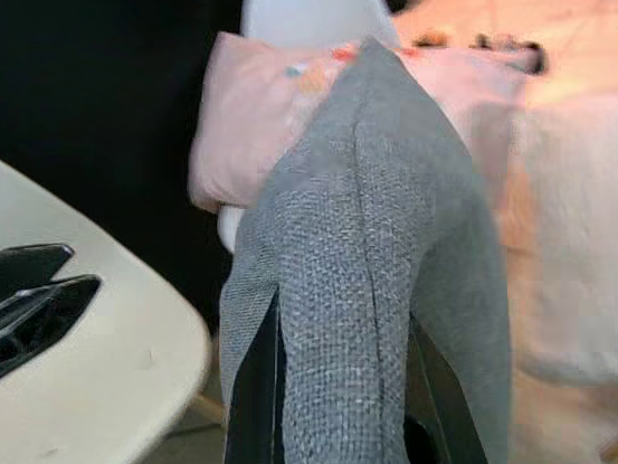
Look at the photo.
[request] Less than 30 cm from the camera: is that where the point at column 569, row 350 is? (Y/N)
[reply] N
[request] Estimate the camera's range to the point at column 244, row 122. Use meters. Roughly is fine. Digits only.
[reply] 0.84
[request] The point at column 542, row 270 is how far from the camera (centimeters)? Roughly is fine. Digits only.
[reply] 53
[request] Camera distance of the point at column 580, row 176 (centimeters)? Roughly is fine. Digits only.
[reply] 52
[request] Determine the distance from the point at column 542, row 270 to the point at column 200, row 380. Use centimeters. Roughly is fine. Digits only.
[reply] 48
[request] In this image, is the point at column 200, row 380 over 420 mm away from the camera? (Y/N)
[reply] Y
